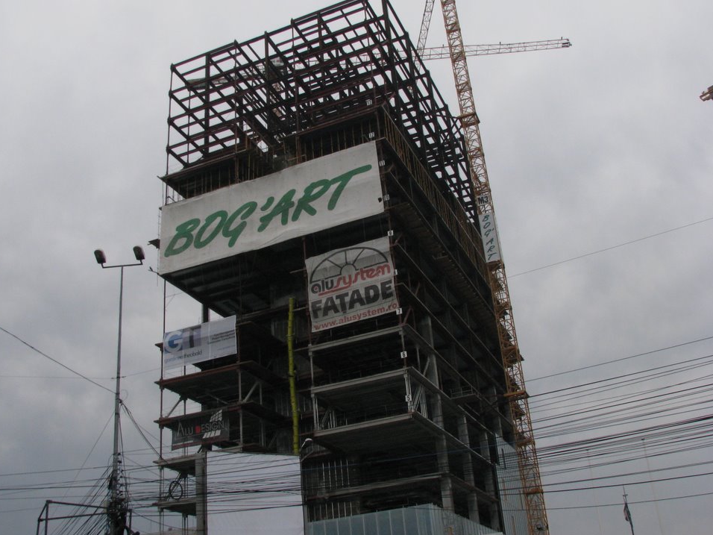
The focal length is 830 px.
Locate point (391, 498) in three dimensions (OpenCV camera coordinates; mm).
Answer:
(2943, 19208, 68638)

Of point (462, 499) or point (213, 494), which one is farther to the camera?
point (462, 499)

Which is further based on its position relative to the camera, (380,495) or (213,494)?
(380,495)

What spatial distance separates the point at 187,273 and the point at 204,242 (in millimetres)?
4143

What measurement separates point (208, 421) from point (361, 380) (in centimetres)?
1651

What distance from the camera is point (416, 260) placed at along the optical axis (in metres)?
76.9

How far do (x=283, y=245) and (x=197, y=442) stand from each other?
18969 mm

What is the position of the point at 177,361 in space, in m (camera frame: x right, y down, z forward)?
(-16.00, 8.42, 74.19)

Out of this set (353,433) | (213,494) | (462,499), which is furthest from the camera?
(462,499)

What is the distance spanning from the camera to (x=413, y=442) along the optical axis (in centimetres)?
6773

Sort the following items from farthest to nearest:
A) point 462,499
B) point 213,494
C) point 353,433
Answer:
point 462,499
point 353,433
point 213,494

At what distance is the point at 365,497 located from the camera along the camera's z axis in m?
68.6

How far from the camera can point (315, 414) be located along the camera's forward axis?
64295 millimetres

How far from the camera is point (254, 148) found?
80.0 m

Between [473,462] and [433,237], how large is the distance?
830 inches

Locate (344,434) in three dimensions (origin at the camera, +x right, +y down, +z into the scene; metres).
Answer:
(-0.90, 12.97, 64.21)

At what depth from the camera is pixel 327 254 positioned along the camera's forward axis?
2695 inches

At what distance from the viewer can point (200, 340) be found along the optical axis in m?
73.8

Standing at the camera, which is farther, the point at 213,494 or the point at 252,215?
the point at 252,215

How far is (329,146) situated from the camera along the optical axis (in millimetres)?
77674

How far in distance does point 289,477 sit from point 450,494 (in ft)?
45.9

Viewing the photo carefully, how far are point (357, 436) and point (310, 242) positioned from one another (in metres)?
18.3

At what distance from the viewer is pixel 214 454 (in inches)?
2247
